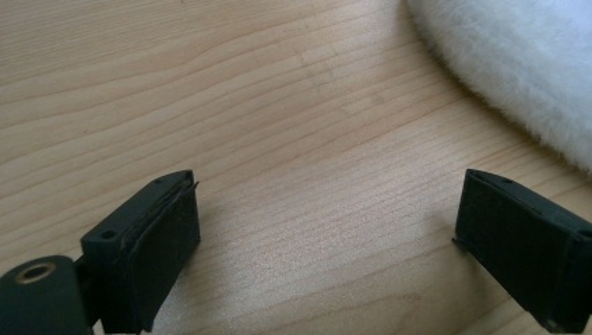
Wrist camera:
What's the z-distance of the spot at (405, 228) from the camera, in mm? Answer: I'd say 103 millimetres.
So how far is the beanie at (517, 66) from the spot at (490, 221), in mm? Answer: It comes to 63 millimetres.
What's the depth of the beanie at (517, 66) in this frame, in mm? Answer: It's roughly 104 millimetres from the lens.
